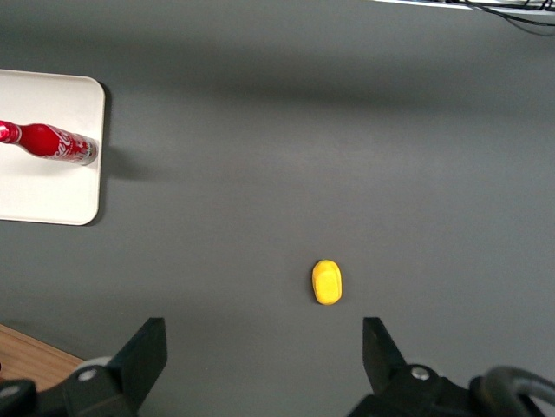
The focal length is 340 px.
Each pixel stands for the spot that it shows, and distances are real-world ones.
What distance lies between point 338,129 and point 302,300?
324mm

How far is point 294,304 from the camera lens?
626 mm

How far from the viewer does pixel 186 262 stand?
618mm

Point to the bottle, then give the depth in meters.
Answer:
(54, 145), 0.494 meters

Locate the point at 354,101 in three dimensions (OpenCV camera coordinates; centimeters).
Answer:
(13.5, -19.9, 61.8)

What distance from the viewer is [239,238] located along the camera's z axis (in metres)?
0.62

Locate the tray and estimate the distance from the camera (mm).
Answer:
(52, 195), 607 mm

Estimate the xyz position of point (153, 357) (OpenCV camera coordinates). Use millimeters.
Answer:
(-49, 57, 127)

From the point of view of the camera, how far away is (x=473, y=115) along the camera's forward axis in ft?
2.05

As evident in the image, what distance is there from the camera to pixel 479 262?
0.64m

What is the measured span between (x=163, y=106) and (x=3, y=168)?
31.2cm

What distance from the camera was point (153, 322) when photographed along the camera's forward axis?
141mm

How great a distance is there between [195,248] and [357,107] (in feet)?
1.31

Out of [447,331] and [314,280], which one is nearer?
[314,280]

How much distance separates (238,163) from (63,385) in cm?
53.8

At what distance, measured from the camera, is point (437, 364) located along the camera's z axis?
2.094 feet

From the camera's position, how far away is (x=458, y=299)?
2.085 feet
